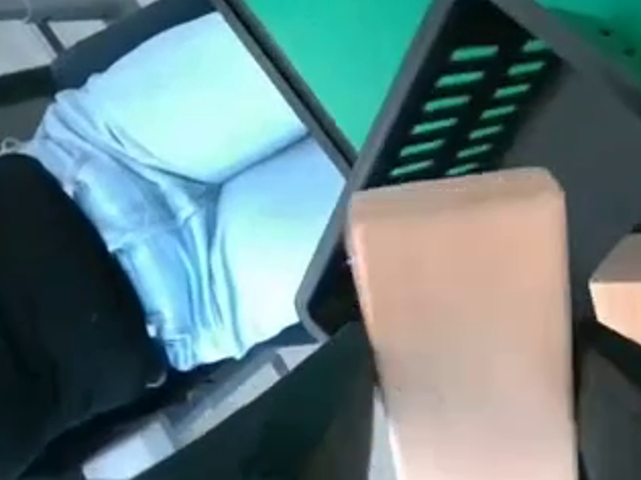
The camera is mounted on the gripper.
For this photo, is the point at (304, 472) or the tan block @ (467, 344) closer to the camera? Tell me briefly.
The point at (304, 472), I think.
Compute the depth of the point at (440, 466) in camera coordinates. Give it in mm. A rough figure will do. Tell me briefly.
99 millimeters, roughly.
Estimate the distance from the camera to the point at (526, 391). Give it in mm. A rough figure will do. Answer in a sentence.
It's roughly 93 millimeters from the lens.
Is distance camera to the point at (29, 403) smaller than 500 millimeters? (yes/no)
No.
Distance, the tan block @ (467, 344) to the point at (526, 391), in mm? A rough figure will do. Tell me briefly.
12 millimeters or so.
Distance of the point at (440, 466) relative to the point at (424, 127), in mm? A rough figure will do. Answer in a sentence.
My estimate is 88 millimeters.
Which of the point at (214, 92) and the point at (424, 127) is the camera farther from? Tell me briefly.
Probably the point at (214, 92).
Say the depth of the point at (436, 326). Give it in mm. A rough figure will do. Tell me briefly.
Maybe 92 millimeters.
